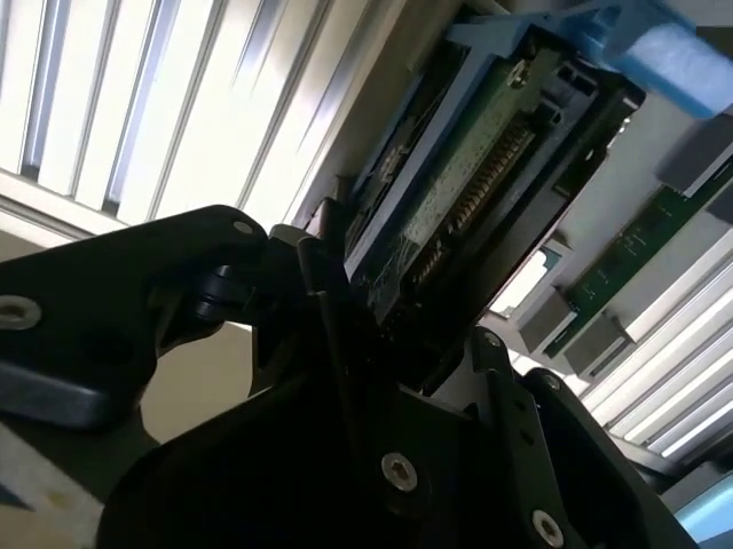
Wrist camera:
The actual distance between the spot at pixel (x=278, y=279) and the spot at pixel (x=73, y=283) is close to 4 centimeters.
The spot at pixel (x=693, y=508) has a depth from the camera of 31 centimeters.
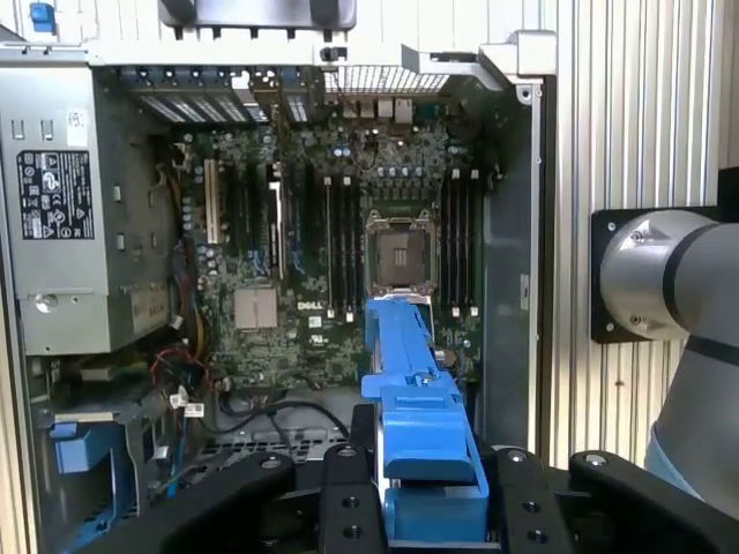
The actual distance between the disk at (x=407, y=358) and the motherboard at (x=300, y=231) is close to 35 centimeters.
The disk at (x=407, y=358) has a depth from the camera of 17 centimeters.
